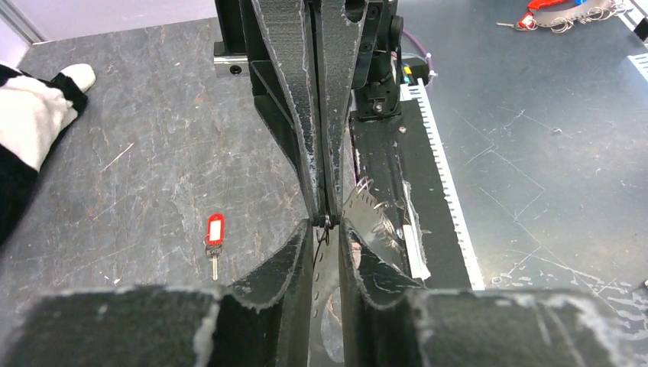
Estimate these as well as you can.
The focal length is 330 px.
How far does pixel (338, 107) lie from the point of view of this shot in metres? ~0.120 metres
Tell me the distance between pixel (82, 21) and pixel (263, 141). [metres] ~0.613 metres
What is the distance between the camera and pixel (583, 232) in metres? ~0.399 metres
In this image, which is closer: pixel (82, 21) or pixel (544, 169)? pixel (544, 169)
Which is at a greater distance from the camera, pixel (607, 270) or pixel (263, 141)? pixel (263, 141)
